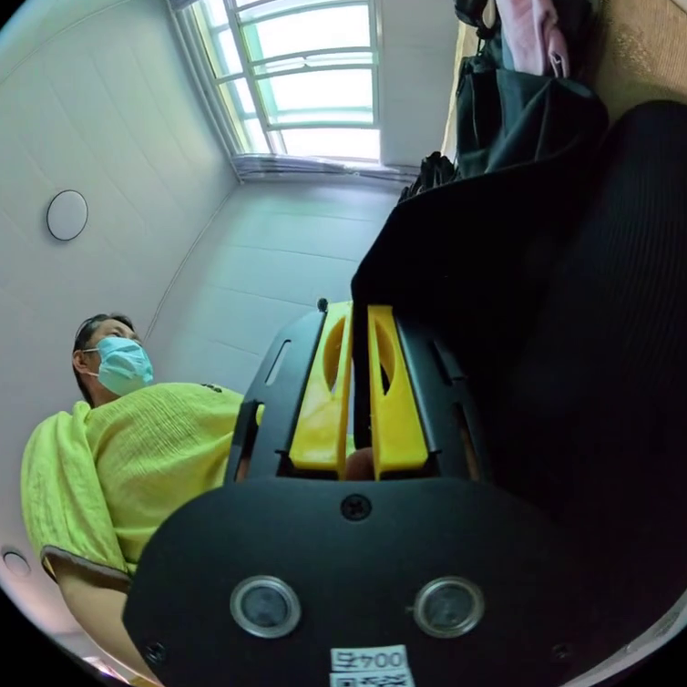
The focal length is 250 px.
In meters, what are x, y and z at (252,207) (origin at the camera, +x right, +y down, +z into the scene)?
(-1.124, -1.609, 2.691)

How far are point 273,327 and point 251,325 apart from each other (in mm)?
236

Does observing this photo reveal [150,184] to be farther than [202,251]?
No

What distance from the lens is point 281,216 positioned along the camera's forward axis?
8.385 ft

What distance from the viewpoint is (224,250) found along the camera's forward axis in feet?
8.366

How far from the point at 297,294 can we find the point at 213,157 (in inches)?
83.91

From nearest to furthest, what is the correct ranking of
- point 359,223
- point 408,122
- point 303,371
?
point 303,371 < point 408,122 < point 359,223

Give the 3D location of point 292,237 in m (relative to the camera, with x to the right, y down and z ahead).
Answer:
(-0.534, -1.077, 2.439)

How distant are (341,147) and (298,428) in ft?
9.988

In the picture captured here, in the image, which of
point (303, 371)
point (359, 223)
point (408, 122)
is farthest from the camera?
point (359, 223)

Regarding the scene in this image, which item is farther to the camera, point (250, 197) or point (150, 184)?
point (250, 197)

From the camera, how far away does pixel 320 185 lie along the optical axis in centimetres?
260.9

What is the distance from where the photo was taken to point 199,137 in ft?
6.549

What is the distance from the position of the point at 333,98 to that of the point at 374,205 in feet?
3.923

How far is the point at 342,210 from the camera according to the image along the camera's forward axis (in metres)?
2.444

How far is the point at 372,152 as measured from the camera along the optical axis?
2.194m

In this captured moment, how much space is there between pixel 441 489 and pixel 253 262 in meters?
2.694

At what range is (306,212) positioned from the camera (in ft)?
8.238

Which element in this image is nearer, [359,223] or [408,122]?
[408,122]

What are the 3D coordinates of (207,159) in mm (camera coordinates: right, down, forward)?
(-1672, -2104, 2282)

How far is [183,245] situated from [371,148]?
2.375 metres

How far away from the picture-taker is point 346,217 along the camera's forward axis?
2407 millimetres

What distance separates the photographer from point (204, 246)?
8.642ft
